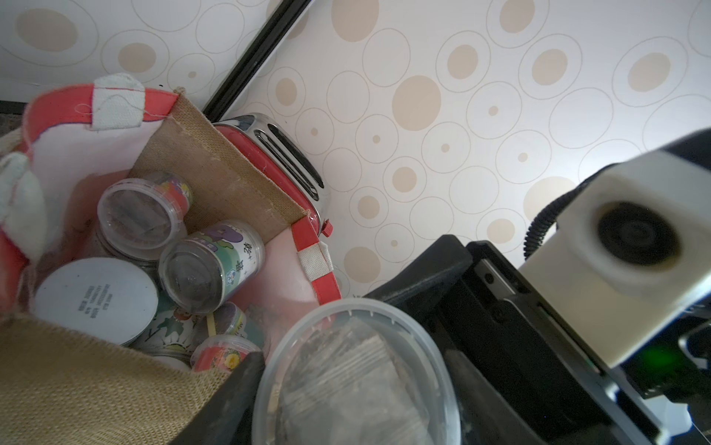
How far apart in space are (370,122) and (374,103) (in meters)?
0.04

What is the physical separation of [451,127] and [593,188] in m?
0.52

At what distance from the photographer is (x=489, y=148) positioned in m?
0.54

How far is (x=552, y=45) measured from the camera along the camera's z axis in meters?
0.47

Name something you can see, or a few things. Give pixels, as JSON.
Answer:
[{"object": "jar", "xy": [357, 377]}]

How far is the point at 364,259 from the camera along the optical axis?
693mm

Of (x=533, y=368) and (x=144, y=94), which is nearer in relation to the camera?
(x=533, y=368)

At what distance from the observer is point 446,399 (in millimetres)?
71

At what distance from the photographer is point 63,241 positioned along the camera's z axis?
24.3 cm

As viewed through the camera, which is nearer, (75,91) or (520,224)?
(75,91)

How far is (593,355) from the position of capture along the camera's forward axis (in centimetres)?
10.4

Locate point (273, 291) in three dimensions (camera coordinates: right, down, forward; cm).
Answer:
(-10.5, 8.6, 33.0)

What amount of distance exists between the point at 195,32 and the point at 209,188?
0.36 metres

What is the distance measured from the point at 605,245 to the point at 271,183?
0.28 meters

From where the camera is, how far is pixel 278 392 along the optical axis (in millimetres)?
84

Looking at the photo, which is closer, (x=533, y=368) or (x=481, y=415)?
(x=481, y=415)

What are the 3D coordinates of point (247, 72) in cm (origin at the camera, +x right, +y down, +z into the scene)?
(-25.4, -34.0, 60.3)

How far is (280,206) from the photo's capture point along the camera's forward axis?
0.31m
